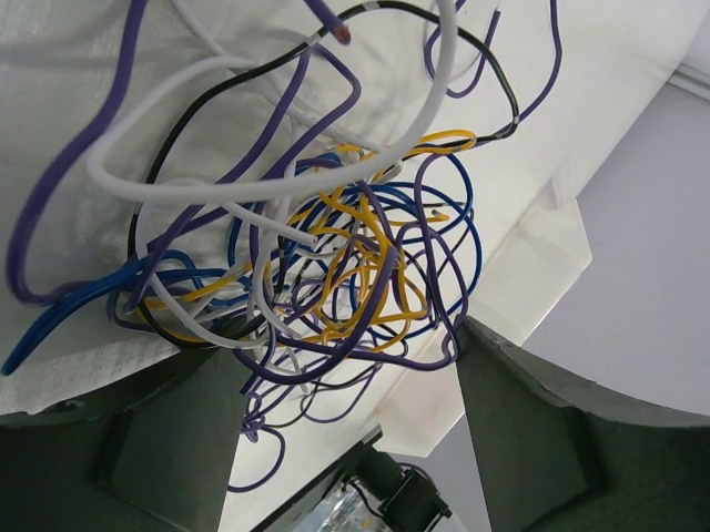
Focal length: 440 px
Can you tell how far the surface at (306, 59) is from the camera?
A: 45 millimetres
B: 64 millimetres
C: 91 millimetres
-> C
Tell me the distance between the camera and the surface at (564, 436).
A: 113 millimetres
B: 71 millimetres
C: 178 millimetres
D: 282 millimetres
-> B
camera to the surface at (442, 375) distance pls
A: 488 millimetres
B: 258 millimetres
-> A
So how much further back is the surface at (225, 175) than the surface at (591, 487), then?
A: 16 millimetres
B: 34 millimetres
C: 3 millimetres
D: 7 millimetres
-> B
